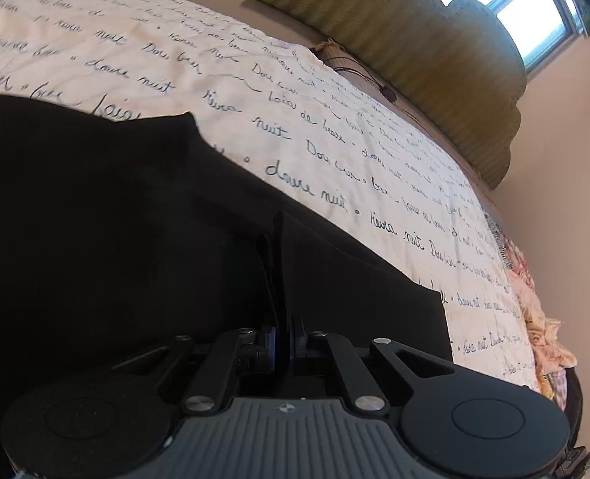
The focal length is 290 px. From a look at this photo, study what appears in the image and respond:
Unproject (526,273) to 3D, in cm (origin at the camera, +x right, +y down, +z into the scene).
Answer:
(121.7, 16.0, 115.7)

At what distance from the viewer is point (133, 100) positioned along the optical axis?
7.48 inches

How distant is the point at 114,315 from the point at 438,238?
42.0 cm

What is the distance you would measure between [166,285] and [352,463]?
13.1 centimetres

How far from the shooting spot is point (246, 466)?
4.0 cm

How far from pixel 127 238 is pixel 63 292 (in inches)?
1.87

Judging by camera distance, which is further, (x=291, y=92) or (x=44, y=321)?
(x=291, y=92)

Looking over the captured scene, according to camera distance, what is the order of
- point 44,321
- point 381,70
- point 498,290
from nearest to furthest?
point 44,321 < point 498,290 < point 381,70

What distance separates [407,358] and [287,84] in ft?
1.263

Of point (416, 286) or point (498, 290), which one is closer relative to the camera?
point (416, 286)

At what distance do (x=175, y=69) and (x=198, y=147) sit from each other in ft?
0.431

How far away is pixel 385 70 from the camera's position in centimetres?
125.8

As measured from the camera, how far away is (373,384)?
6.7cm

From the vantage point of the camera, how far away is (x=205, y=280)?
0.159 meters

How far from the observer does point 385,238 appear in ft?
0.994

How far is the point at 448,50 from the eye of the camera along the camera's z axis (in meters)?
1.123

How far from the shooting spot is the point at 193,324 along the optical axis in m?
0.144

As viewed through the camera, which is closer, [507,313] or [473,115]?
[507,313]

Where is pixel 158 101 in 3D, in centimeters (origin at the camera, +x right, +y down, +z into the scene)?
(-11.4, -11.9, 20.7)

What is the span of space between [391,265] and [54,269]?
267 millimetres

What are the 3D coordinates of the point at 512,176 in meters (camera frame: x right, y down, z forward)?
(1.896, -0.568, 1.965)

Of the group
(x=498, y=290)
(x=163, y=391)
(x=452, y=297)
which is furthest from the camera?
(x=498, y=290)

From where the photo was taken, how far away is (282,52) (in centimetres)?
44.5
